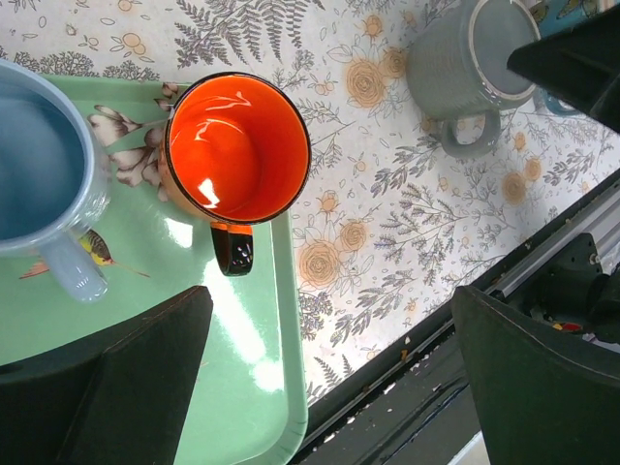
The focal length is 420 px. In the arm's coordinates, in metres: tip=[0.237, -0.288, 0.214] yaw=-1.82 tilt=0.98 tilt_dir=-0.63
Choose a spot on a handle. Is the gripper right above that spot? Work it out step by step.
Handle: pixel (231, 234)
Spot straight below the gripper: (239, 267)
Error right in the picture ≈ -0.006 m
Error up in the picture ≈ 0.020 m
Picture right, in the arm's axes = (cos(yaw), sin(yaw)) = (cos(-1.82), sin(-1.82)) = (-0.247, -0.969)
Picture up, in the arm's axes = (-sin(yaw), cos(yaw)) = (0.969, -0.247)
Move = error right * picture right + error up * picture up = -0.006 * (-0.247, -0.969) + 0.020 * (0.969, -0.247) = (0.021, 0.001) m
New position = tip + move = (0.237, -0.288) + (0.021, 0.001) = (0.258, -0.287) m
Length of the move = sqrt(0.021^2 + 0.001^2) = 0.021 m
Lined up (within 0.02 m)? 0.021 >= 0.02, so no
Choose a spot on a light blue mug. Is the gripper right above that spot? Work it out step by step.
Light blue mug: pixel (16, 171)
Spot straight below the gripper: (239, 267)
Error right in the picture ≈ -0.123 m
Error up in the picture ≈ 0.059 m
Picture right, in the arm's axes = (cos(yaw), sin(yaw)) = (cos(-1.82), sin(-1.82)) = (-0.247, -0.969)
Picture up, in the arm's axes = (-sin(yaw), cos(yaw)) = (0.969, -0.247)
Move = error right * picture right + error up * picture up = -0.123 * (-0.247, -0.969) + 0.059 * (0.969, -0.247) = (0.088, 0.105) m
New position = tip + move = (0.237, -0.288) + (0.088, 0.105) = (0.325, -0.183) m
Length of the move = sqrt(0.088^2 + 0.105^2) = 0.137 m
Lined up (within 0.02 m)? 0.137 >= 0.02, so no
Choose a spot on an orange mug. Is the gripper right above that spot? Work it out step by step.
Orange mug: pixel (236, 152)
Spot straight below the gripper: (239, 267)
Error right in the picture ≈ 0.015 m
Error up in the picture ≈ 0.084 m
Picture right, in the arm's axes = (cos(yaw), sin(yaw)) = (cos(-1.82), sin(-1.82)) = (-0.247, -0.969)
Picture up, in the arm's axes = (-sin(yaw), cos(yaw)) = (0.969, -0.247)
Move = error right * picture right + error up * picture up = 0.015 * (-0.247, -0.969) + 0.084 * (0.969, -0.247) = (0.078, -0.035) m
New position = tip + move = (0.237, -0.288) + (0.078, -0.035) = (0.315, -0.323) m
Length of the move = sqrt(0.078^2 + (-0.035)^2) = 0.085 m
Lined up (within 0.02 m)? 0.085 >= 0.02, so no
